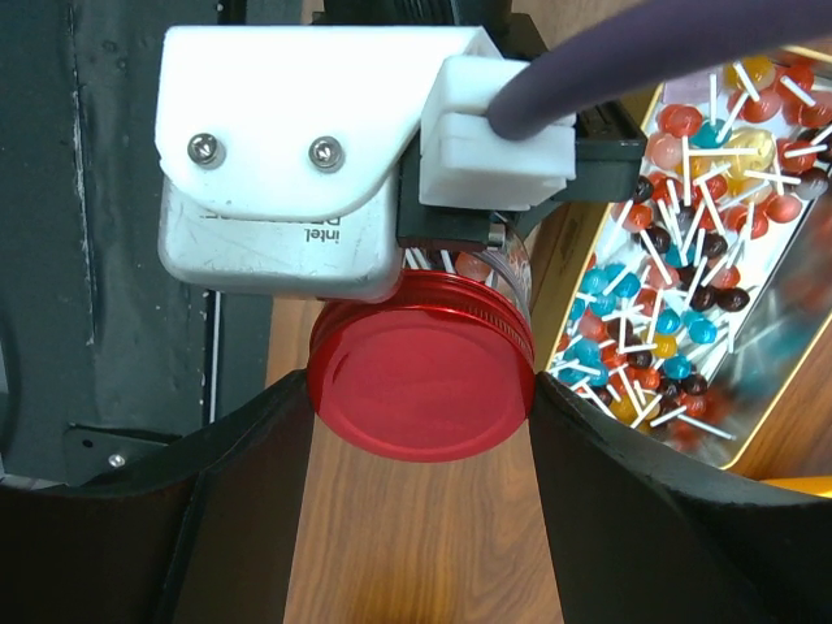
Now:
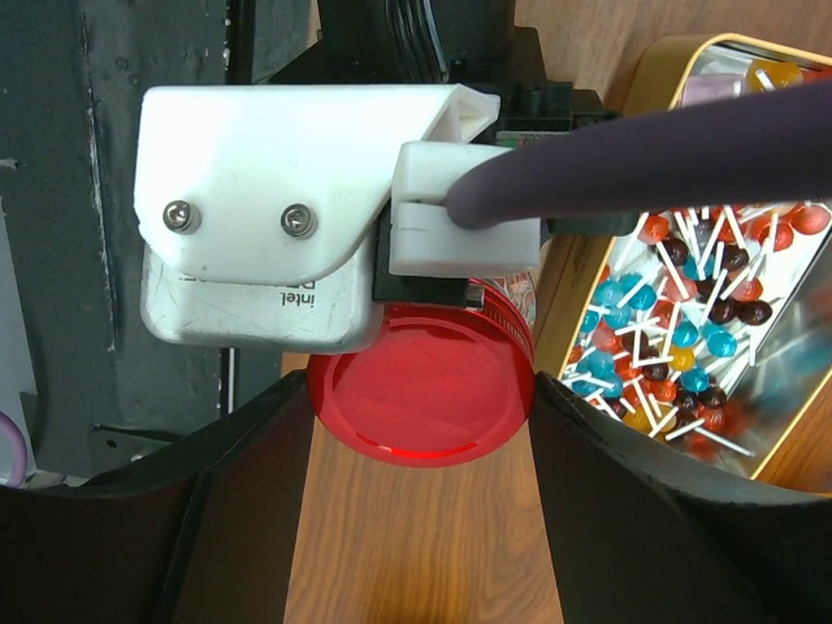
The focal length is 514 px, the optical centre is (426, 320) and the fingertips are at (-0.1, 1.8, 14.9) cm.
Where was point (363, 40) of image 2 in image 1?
[370, 9]
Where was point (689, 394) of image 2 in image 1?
[672, 381]
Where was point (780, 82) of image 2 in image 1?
[755, 76]
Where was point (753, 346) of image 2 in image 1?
[731, 333]
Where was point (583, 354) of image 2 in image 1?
[570, 342]
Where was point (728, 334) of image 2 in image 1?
[708, 321]
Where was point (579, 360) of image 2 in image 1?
[566, 348]
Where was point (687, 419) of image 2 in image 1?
[670, 406]
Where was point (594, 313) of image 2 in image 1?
[581, 301]
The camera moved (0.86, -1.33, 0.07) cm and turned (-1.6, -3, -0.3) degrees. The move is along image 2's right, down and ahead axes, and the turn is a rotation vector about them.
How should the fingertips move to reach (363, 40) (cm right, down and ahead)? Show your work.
Same point in image 1: (370, 9)
Lens distortion: small
Corrected for the turn = (370, 9) rotated by (1.6, 3, 0.3) degrees = (398, -10)
Parallax in y = -10 - 40 = -50 px
Pixels from centre = -10 - 320 = -330 px
Depth = (focal length * move down - pixels from centre * move ahead) / parallax = (514 * (-1.33) - (-330) * 0.07) / (-50) = (-683.62 - (-23.1)) / (-50) = -660.52 / (-50) = 13.2 cm
Right of the camera = (x - centre x) * depth / focal length = (363 - 426) * 13.2 / 514 = -1.6 cm
Down from the camera = (y - centre y) * depth / focal length = (40 - 320) * 13.2 / 514 = -7.2 cm
Offset = (right, down, depth) - fingertips = (-1.6, -7.2, 13.2) - (-0.1, 1.8, 14.9) = (-1.5, -9.0, -1.7) cm
If I closed now, would that point be between the fingertips? no
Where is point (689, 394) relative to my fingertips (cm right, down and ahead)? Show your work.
Same point in image 1: (672, 381)
Lens distortion: small
Corrected for the turn = (672, 381) rotated by (1.6, 3, 0.3) degrees = (705, 369)
Parallax in y = 369 - 394 = -25 px
Pixels from centre = 369 - 320 = 49 px
Depth = (focal length * move down - pixels from centre * move ahead) / parallax = (514 * (-1.33) - 49 * 0.07) / (-25) = (-683.62 - 3.43) / (-25) = -687.05 / (-25) = 27.5 cm
Right of the camera ~ 14.3 cm
Down from the camera ~ 4.0 cm
Offset = (right, down, depth) - fingertips = (14.3, 4.0, 27.5) - (-0.1, 1.8, 14.9) = (14.4, 2.2, 12.6) cm
If I closed now, would that point be between the fingertips? no
